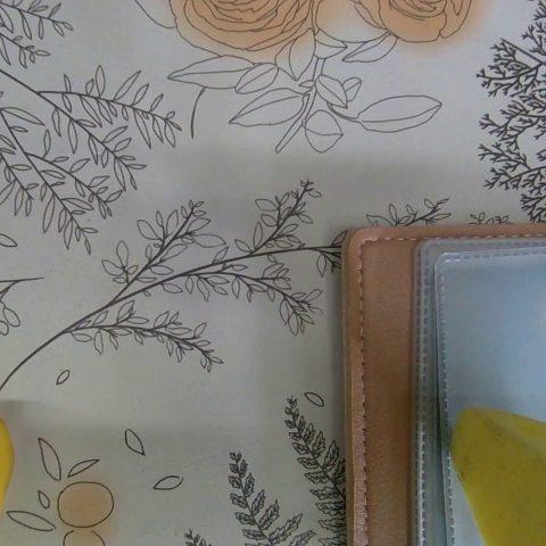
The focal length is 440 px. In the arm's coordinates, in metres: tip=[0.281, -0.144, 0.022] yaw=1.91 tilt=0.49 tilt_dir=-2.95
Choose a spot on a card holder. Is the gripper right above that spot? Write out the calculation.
Card holder: at (510, 304)
Spot straight below the gripper: (227, 423)
Gap right in the image: about 0.065 m
Gap up in the image: about 0.027 m
Image right, in the arm's axes = (cos(yaw), sin(yaw)) = (cos(1.91), sin(1.91)) = (-0.333, 0.943)
Image up, in the arm's axes = (-sin(yaw), cos(yaw)) = (-0.943, -0.333)
Move = gap right * image right + gap up * image up = 0.065 * (-0.333, 0.943) + 0.027 * (-0.943, -0.333) = (-0.047, 0.052) m
Goal = tip + move = (0.281, -0.144) + (-0.047, 0.052) = (0.234, -0.092) m
Distance to move = sqrt((-0.047)^2 + 0.052^2) = 0.070 m
Lined up (within 0.02 m)? 0.070 >= 0.02, so no
